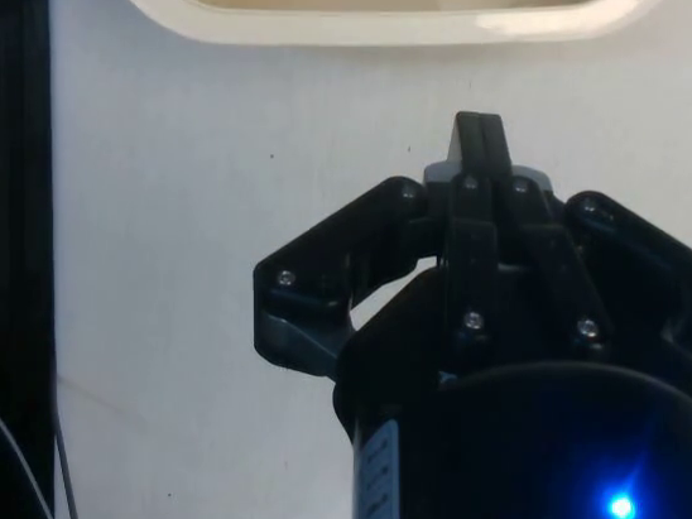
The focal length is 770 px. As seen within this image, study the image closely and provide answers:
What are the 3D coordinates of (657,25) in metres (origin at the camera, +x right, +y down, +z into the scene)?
(0.241, -0.181, 0.596)

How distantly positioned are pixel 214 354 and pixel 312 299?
61.3 centimetres

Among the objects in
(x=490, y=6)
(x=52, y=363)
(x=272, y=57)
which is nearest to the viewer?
(x=490, y=6)

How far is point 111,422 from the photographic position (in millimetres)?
790

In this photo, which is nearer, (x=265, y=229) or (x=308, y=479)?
(x=265, y=229)

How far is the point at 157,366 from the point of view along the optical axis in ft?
2.480

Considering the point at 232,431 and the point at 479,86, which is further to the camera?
the point at 232,431

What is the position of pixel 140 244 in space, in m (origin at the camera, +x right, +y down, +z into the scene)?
(-0.183, -0.014, 0.692)

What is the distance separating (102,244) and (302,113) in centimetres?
21.9

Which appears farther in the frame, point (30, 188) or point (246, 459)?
point (30, 188)

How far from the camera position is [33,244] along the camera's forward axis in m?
1.428

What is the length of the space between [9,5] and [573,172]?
98.1 cm

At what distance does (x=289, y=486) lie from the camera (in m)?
0.828

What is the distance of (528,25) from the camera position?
1.502 ft

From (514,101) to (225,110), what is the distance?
236mm

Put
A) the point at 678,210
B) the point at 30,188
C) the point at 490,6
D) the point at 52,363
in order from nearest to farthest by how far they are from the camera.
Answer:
1. the point at 490,6
2. the point at 678,210
3. the point at 52,363
4. the point at 30,188

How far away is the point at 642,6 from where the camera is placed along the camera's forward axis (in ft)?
1.509

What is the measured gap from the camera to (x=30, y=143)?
133.4 centimetres

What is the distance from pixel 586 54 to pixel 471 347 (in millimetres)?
535

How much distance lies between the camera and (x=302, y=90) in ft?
2.046

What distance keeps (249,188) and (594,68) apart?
300 mm

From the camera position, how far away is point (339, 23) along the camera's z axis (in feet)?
1.516

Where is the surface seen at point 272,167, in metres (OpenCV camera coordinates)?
(-0.063, -0.079, 0.655)
